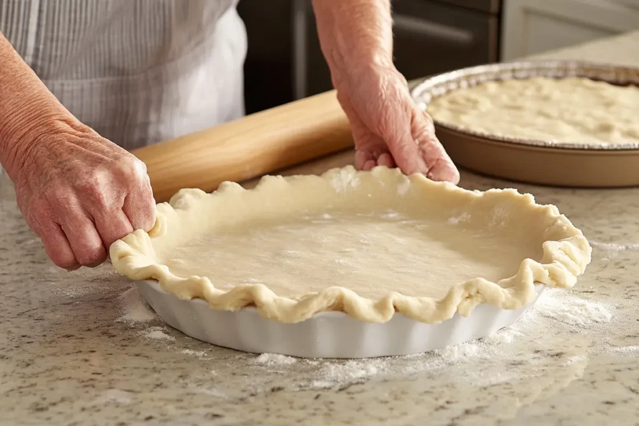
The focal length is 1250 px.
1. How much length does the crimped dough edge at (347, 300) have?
Roughly 29.7 cm
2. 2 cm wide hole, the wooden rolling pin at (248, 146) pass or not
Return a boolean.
False
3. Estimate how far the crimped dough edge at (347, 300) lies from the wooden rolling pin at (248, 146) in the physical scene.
Roughly 35.0 cm
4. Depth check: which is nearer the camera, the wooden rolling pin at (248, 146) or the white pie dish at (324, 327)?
The white pie dish
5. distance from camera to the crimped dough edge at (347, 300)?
Roughly 75.4 cm
